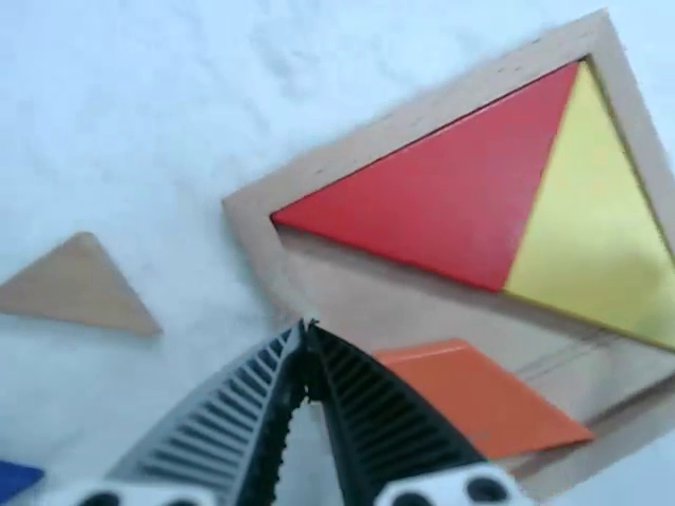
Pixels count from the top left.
From this vantage point, how far off is the tan triangle at (77, 286)? (in millimetres) 127
What's the depth of the square wooden tray at (348, 158) in this frame? (in millimetres) 133
How far from the camera would you say the red triangle at (443, 190) is? (in millimetres) 135
Camera distance of the point at (458, 19)? (in millimetres) 141
Find the distance between the point at (518, 18) and the camera. (in millimetres) 142
Work out how far the point at (508, 338) is from the camera's viewpoint. (in millimetres) 144
